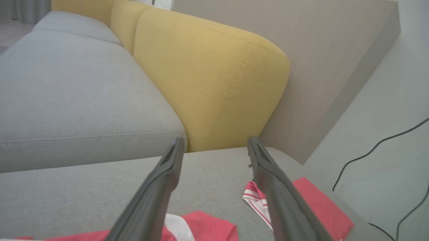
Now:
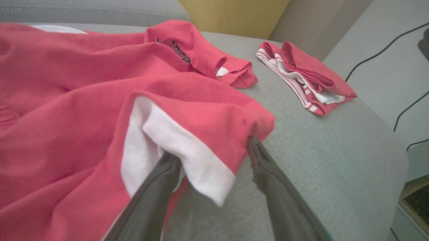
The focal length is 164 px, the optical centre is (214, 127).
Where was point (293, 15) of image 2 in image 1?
[279, 121]
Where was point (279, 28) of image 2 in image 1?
[267, 130]
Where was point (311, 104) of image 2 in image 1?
out of view
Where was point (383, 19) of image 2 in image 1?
[362, 122]
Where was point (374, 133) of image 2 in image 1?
out of view
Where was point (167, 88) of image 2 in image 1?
out of view
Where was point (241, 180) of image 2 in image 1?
out of view
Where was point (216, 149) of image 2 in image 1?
out of view
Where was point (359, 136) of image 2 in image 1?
out of view
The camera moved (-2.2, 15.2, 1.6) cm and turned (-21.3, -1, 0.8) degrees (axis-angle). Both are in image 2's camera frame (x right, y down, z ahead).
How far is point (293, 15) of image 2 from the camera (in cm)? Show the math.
Same point in image 1: (279, 121)
Lens distortion: too large to triangulate
Estimated depth ≈ 60.3 cm
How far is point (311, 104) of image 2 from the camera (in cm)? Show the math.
Same point in image 1: out of view, so can't triangulate
Estimated depth ≈ 26.5 cm
